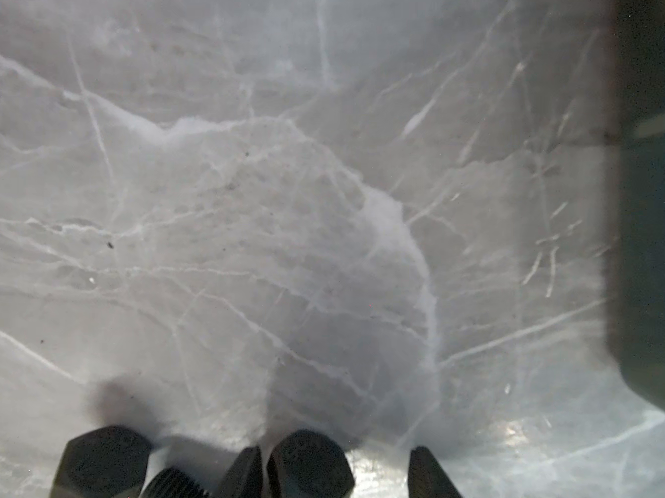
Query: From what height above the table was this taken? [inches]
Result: 3.7 inches
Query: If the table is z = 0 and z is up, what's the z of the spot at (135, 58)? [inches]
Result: 0.0 inches
